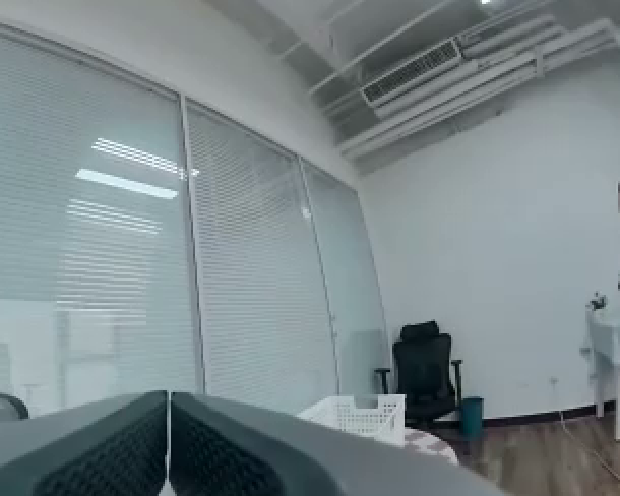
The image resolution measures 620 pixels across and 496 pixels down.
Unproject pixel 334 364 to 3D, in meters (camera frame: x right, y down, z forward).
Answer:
(0.184, 0.743, 2.010)

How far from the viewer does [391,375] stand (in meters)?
2.807

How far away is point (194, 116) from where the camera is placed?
1459 mm

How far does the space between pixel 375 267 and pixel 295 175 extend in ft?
4.411

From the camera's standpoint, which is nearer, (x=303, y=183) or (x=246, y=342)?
(x=246, y=342)

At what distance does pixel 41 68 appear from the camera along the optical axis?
757mm

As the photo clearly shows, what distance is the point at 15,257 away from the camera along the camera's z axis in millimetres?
588

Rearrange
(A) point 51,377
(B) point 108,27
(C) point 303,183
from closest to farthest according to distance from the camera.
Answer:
(A) point 51,377
(B) point 108,27
(C) point 303,183

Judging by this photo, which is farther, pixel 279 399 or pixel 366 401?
pixel 279 399

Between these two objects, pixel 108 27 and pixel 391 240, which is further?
pixel 391 240

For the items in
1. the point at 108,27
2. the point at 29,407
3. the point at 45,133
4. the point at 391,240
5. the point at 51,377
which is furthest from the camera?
the point at 391,240

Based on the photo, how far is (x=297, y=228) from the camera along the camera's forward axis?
201.5 centimetres

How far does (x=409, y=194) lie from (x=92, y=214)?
9.631 feet

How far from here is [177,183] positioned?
4.060 feet

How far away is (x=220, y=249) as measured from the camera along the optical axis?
1367 millimetres

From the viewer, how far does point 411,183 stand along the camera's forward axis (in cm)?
319.8

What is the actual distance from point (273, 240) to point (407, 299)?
5.967 feet

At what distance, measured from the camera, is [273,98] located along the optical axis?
225.9 centimetres

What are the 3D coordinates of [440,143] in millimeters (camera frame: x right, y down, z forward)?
(1311, -986, 3097)

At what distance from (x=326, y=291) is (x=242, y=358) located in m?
0.923

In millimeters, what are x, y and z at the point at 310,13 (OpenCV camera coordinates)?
(144, -1848, 2207)

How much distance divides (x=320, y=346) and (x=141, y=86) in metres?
1.757

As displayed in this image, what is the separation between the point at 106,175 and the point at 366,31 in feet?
8.605
